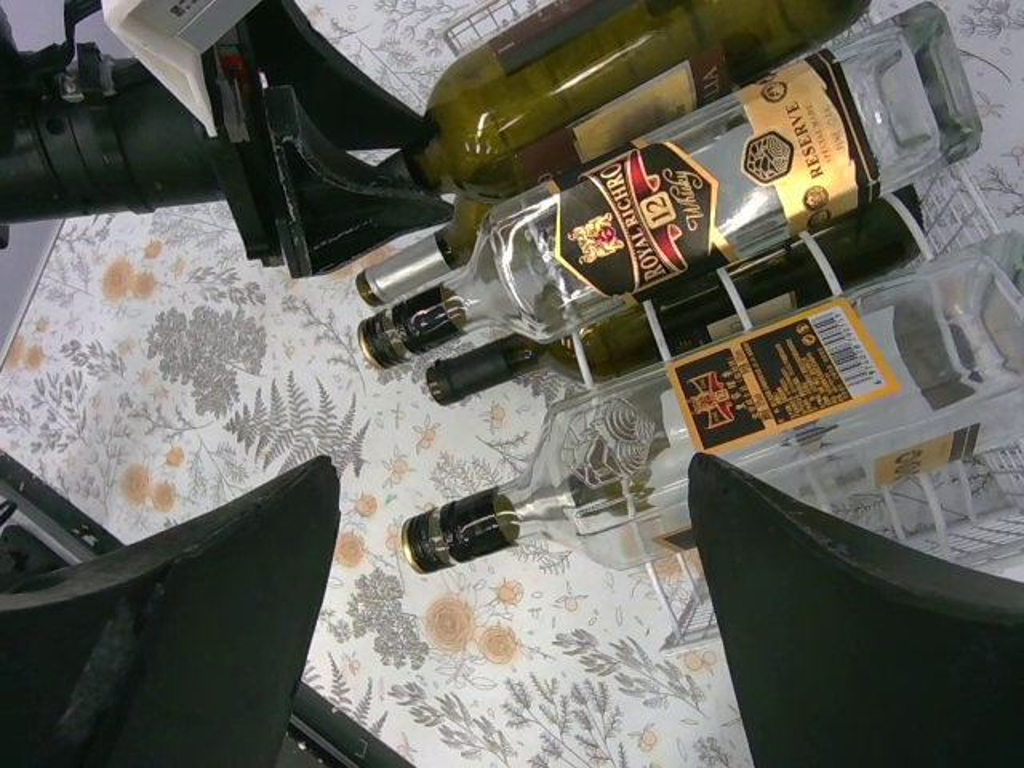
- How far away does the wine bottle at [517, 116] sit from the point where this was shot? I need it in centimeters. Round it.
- 29 centimeters
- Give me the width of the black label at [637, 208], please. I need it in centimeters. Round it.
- 6 centimeters
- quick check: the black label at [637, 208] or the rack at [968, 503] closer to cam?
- the black label
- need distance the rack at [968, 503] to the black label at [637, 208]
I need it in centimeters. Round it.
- 28 centimeters
